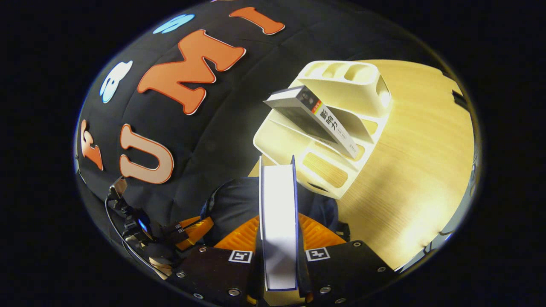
Operator: Need to know the nearer one: the surface at <364, 198> or the surface at <229, 253>.
1: the surface at <364, 198>
2: the surface at <229, 253>
Robot: 2
Operator: What's the range from the camera to the surface at <306, 251>?
1: 0.138 m
2: 0.064 m
Robot: 2
Operator: Tell me the distance from the camera to the surface at <195, 130>.
1: 1.798 m
2: 0.421 m
3: 0.683 m
4: 1.108 m
Robot: 2
Operator: Estimate how far from the lens the surface at <251, 229> is.
1: 0.407 m
2: 0.209 m
3: 0.107 m
Robot: 3
Operator: Between the surface at <344, 143> and the surface at <304, 256>, what's closest to the camera?
1: the surface at <344, 143>
2: the surface at <304, 256>
Robot: 2
